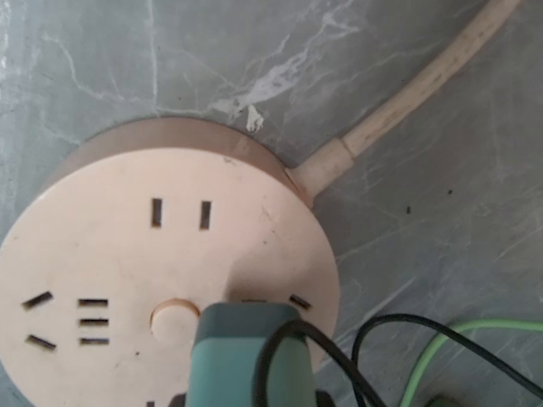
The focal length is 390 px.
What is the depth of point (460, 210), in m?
0.152
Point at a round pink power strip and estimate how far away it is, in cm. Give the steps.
Pixel: (169, 221)
Endpoints: (2, 362), (294, 185)
Size in the image = sqrt((294 - 2)**2 + (362 - 185)**2) = 341 px
Actual size ~ 9.5 cm
Distance from the camera = focal length * actual size / size in the image = 390 * 9.5 / 341 = 10.9 cm
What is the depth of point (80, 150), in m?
0.115
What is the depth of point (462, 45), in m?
0.128
